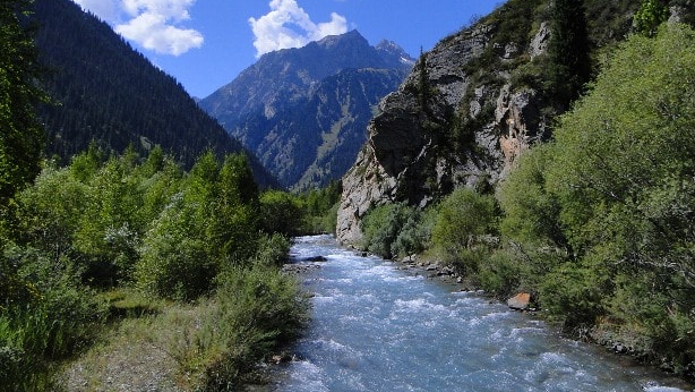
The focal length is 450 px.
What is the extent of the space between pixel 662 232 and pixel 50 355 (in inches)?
808

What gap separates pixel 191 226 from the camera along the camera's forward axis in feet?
95.8

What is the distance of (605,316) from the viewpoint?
2073cm

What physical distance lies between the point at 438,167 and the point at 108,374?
60768 millimetres

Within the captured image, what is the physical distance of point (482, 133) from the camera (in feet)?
217

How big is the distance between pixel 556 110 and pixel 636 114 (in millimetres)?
41928

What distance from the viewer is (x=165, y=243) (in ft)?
84.5

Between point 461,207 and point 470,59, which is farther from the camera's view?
point 470,59

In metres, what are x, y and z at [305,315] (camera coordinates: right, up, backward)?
(-2.22, -6.25, -23.69)

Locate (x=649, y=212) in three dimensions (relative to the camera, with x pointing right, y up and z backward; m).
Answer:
(9.35, -0.51, -13.90)

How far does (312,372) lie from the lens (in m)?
17.4

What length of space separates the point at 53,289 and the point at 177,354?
646cm

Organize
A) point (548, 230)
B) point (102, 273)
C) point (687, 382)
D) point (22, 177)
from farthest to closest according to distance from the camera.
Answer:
point (102, 273) → point (548, 230) → point (687, 382) → point (22, 177)

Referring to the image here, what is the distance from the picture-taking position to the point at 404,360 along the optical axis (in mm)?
19016

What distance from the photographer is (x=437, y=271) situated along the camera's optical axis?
4375 centimetres

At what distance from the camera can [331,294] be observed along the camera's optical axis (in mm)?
33187

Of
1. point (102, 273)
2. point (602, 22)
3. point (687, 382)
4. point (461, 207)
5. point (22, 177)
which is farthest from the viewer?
point (602, 22)

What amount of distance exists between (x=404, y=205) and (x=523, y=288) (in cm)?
3961

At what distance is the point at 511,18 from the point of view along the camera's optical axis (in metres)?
76.2

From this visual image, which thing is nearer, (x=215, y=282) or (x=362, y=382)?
(x=362, y=382)

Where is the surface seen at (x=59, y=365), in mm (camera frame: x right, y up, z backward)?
(-9002, -5291, -14251)

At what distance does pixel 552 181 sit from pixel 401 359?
34.3ft

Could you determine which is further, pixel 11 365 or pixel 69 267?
pixel 69 267
